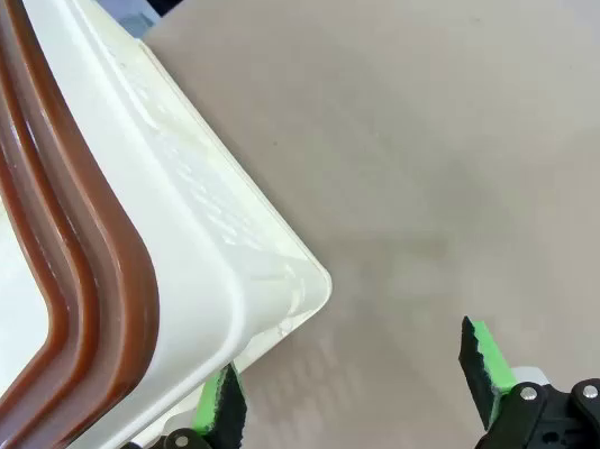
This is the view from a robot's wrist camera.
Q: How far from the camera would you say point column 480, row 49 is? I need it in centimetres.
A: 24.5
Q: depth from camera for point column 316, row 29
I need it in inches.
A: 10.6
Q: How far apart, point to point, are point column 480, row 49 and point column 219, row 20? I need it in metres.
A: 0.196
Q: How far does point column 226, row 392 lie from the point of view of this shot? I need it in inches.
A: 4.6
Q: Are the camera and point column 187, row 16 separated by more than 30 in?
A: Nope
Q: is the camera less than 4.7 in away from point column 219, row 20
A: Nope
